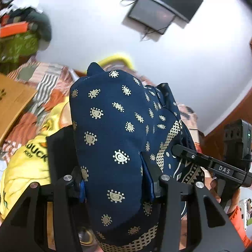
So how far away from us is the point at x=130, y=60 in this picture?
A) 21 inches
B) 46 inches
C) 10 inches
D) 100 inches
B
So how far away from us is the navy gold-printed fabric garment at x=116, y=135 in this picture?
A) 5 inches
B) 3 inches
B
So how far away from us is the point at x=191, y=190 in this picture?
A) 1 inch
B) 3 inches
B
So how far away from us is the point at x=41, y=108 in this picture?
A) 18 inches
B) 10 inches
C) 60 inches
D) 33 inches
A
